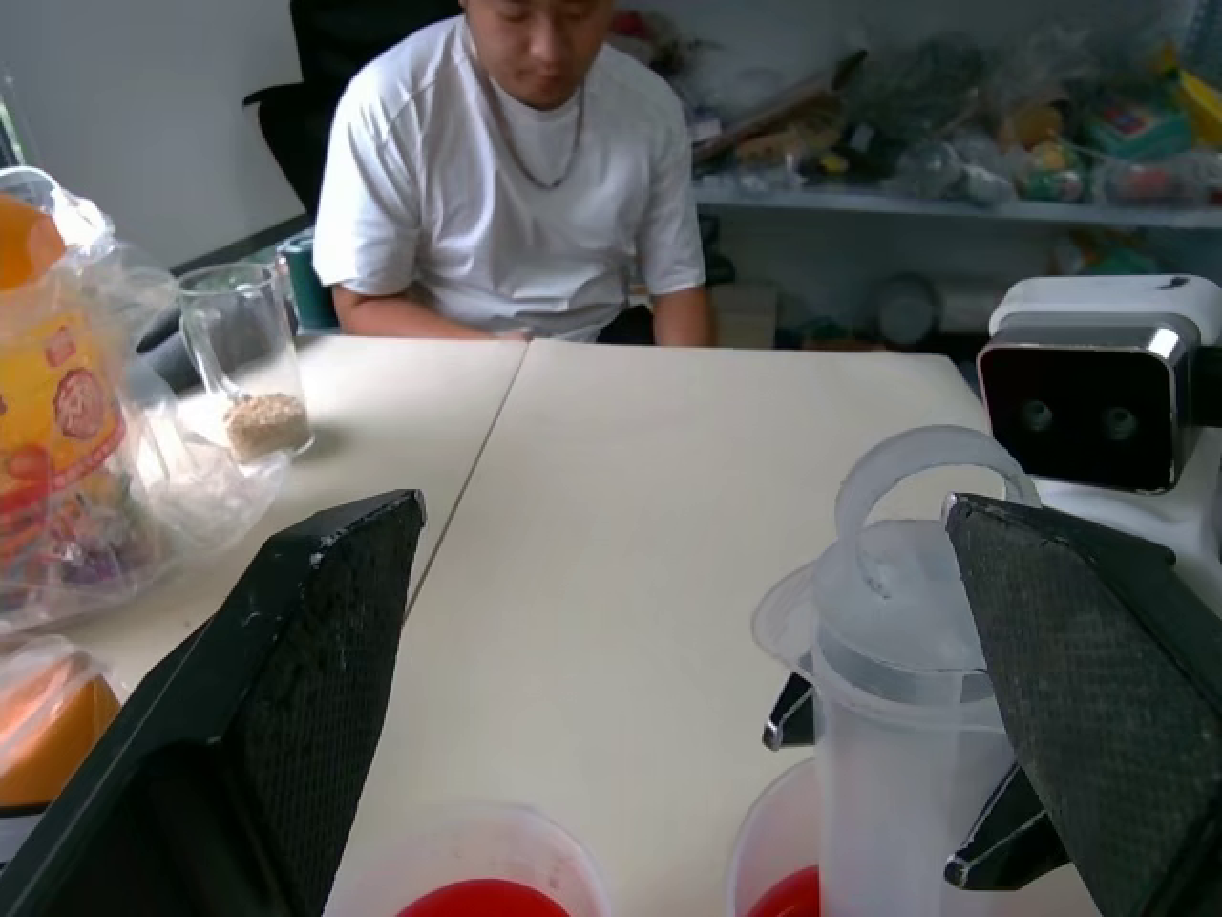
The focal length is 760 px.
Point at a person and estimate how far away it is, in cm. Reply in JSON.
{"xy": [512, 182], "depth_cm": 92.2}
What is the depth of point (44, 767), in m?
0.240
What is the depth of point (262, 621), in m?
0.065
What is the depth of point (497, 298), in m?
1.001
